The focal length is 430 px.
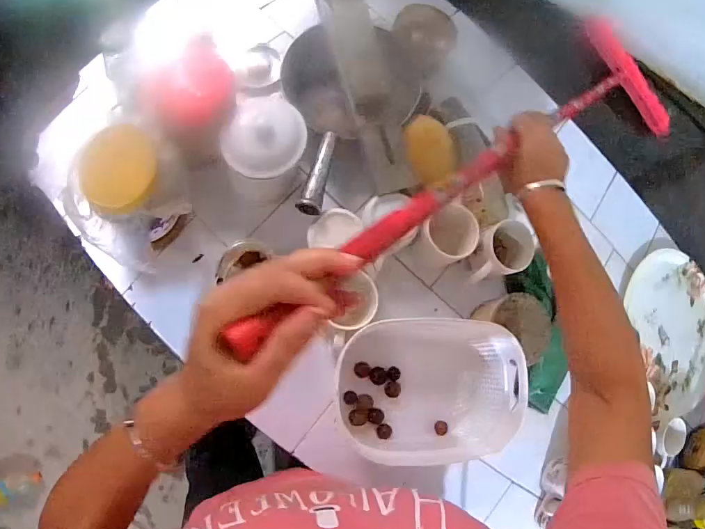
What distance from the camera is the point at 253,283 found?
234 mm

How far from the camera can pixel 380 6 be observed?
0.66m

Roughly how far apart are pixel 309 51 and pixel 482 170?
0.35 m

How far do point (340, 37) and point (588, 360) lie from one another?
50.6cm

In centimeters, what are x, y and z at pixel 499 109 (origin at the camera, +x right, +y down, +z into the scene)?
(23.5, -25.7, 64.2)

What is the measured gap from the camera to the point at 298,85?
22.30 inches

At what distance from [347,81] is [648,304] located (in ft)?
2.16

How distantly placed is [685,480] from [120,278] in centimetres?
93.2

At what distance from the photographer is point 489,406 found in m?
0.53

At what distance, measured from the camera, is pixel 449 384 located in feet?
1.89

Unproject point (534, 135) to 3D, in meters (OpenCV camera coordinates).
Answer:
(0.185, -0.135, 0.400)

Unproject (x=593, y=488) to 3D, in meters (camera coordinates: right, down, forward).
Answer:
(0.153, 0.155, 0.225)

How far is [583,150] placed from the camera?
0.70 metres

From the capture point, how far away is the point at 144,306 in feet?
1.69

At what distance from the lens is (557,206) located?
0.39 metres

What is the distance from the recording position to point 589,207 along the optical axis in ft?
2.23

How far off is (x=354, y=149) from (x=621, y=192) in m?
0.53
